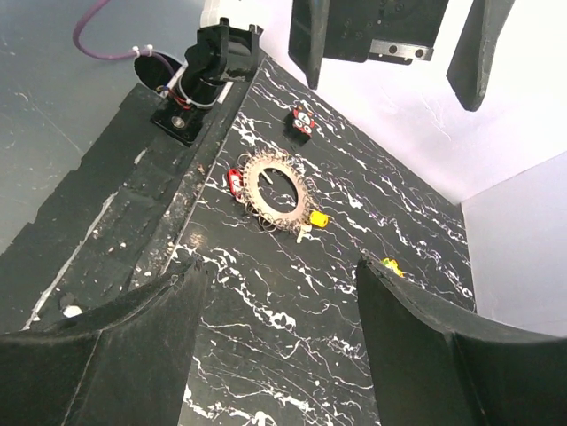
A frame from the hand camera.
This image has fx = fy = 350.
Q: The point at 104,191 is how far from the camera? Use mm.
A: Somewhere near 425 millimeters.
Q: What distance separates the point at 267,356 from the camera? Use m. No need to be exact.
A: Somewhere near 0.46 meters.
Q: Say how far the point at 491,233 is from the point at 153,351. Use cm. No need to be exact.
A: They're about 100 centimeters apart.
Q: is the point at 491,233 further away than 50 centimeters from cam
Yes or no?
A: yes
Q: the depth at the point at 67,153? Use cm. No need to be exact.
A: Maybe 42 centimeters.
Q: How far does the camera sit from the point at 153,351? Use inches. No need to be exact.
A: Maybe 4 inches.
